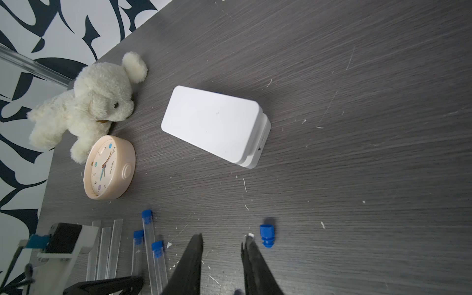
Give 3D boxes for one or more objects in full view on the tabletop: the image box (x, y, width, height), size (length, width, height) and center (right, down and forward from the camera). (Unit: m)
white rectangular box: [161, 86, 110, 82]; [0.138, 0.066, 0.058]; [-0.026, -0.027, 0.227] m

